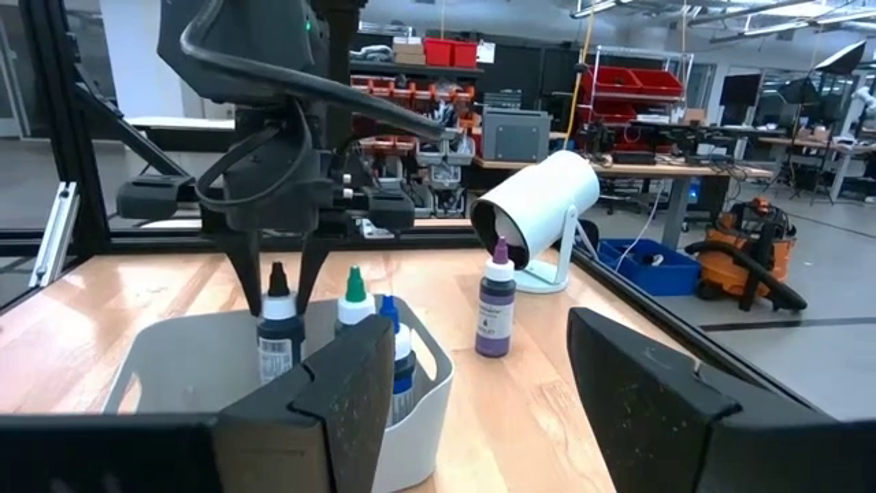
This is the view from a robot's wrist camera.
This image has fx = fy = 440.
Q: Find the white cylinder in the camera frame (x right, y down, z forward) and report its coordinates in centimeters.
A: (12.3, -5.3, 55.2)
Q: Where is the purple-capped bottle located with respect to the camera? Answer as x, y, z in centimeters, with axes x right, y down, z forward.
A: (5.1, 5.1, 42.4)
